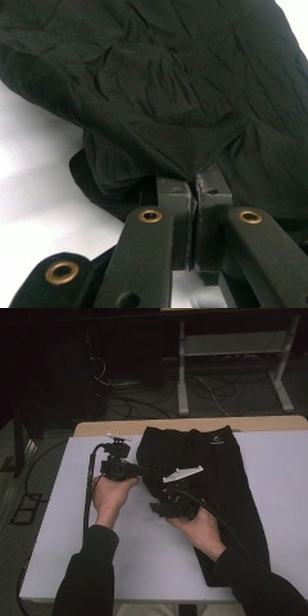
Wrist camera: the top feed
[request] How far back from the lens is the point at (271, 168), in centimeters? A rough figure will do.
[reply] 24 cm
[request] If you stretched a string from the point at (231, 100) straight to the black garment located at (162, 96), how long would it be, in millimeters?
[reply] 74 mm
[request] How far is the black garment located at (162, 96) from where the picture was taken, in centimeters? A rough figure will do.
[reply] 22 cm
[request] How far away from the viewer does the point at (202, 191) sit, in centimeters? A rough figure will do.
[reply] 8 cm
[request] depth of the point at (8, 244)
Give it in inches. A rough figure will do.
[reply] 6 in
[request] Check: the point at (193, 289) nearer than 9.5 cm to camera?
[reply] No
